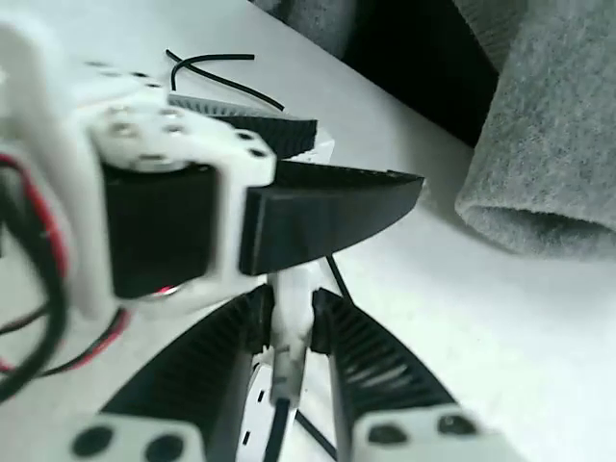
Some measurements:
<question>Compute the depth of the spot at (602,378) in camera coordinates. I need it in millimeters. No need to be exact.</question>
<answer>The depth is 329mm.</answer>
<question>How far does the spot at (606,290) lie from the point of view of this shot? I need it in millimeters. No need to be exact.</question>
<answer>Estimated at 383mm.</answer>
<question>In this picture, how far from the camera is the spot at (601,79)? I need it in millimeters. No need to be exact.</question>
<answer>It's 258mm away.</answer>
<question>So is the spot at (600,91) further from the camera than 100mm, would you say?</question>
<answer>Yes.</answer>
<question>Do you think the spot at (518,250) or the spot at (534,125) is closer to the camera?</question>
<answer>Going with the spot at (534,125).</answer>
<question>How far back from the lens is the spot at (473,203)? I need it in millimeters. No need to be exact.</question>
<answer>Depth: 340mm.</answer>
